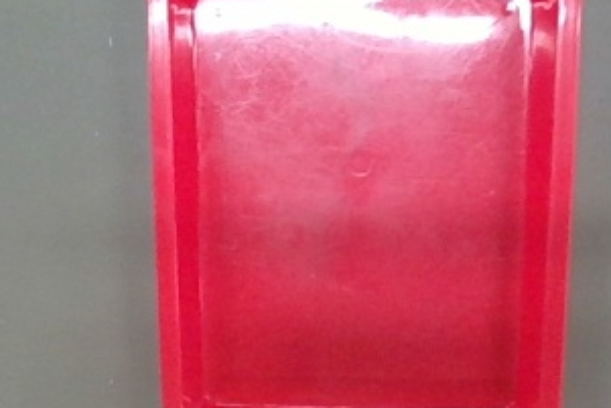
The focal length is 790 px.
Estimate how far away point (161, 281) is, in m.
0.515
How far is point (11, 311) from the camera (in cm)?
56.0
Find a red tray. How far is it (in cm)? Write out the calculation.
Position in the image: (366, 100)
Opposite edges: (157, 199), (571, 199)
Apparent size = 571 - 157 = 414 px
Real size ≈ 26.1 cm
Depth = focal length · real size / apparent size = 790 · 26.1 / 414 = 49.8 cm
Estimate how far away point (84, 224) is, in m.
0.545
